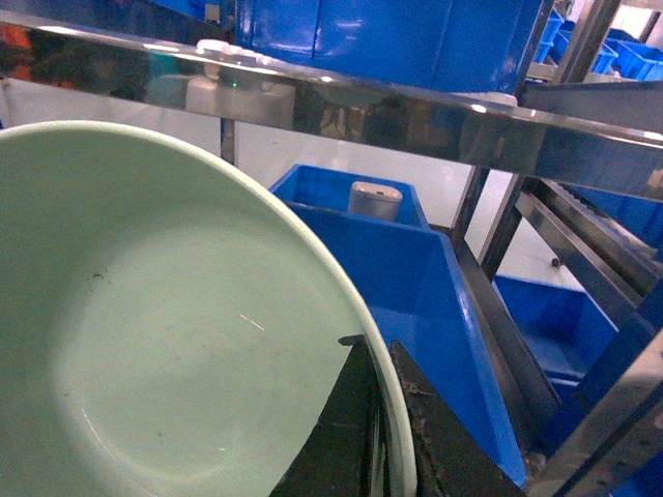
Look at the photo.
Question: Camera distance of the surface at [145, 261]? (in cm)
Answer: 11.1 cm

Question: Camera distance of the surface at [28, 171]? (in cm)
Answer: 8.1 cm

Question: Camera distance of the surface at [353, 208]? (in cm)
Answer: 108.0 cm

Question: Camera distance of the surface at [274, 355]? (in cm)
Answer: 11.0 cm

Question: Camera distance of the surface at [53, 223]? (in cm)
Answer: 10.1 cm

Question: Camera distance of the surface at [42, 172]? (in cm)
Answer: 8.2 cm

